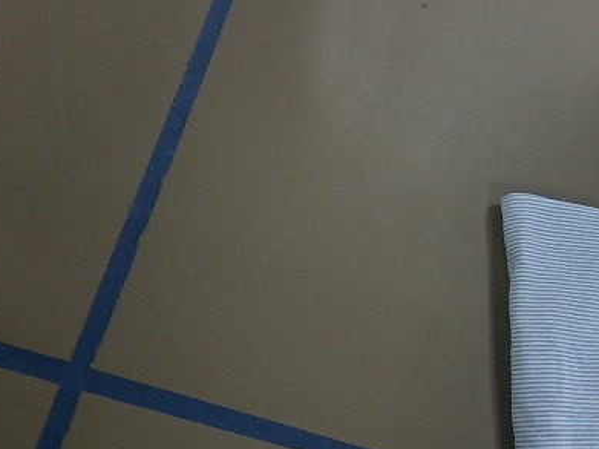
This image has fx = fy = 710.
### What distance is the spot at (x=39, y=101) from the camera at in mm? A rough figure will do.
approximately 346 millimetres

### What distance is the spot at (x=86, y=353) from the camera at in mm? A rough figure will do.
approximately 322 millimetres

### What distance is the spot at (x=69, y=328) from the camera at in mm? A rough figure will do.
approximately 323 millimetres

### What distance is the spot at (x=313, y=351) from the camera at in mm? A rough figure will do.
approximately 361 millimetres

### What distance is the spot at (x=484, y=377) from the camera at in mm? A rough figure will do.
approximately 396 millimetres

